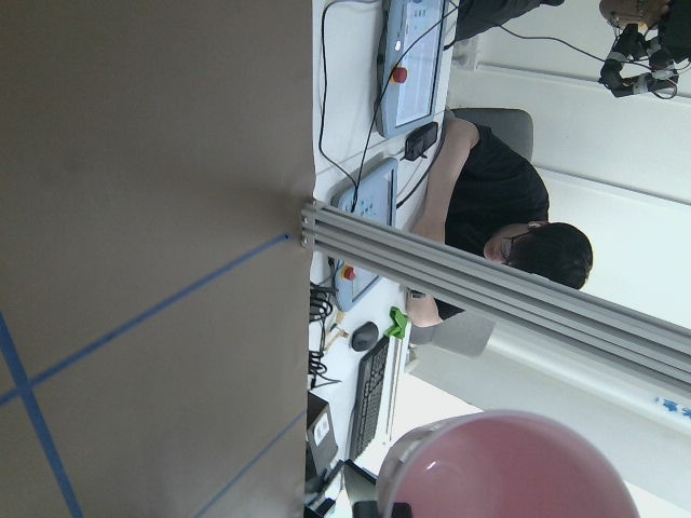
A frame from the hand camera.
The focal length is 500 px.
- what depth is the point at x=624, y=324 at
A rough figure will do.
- roughly 49 cm
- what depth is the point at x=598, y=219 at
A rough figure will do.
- roughly 236 cm
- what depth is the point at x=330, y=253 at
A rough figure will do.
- roughly 68 cm
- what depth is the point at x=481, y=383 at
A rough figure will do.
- roughly 246 cm
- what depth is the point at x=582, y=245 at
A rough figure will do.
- roughly 122 cm
